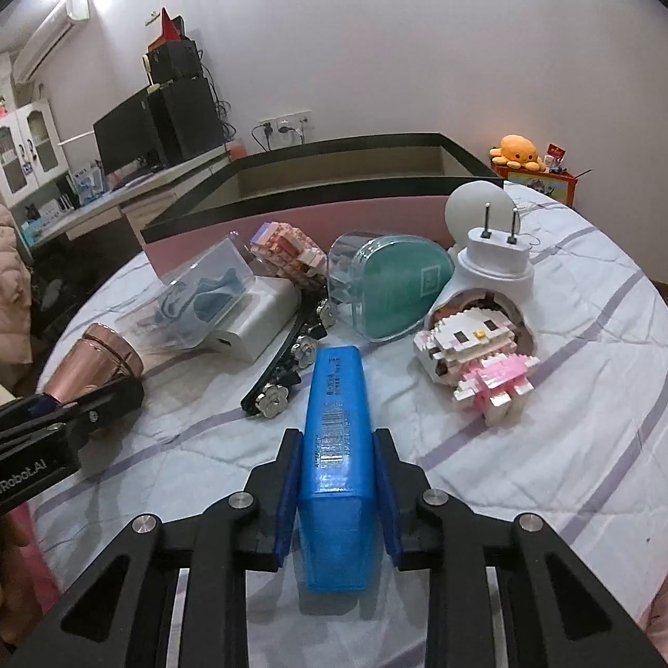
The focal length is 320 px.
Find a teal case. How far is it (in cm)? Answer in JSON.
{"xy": [388, 283], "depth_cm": 15.1}
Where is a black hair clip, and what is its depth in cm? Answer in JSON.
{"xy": [289, 362], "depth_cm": 15.8}
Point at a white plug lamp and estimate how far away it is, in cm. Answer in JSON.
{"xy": [488, 246], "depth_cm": 12.2}
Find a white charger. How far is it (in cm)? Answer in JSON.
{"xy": [257, 320], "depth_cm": 16.9}
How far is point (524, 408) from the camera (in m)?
0.120
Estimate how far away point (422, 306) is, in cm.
16.8
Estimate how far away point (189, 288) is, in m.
0.144
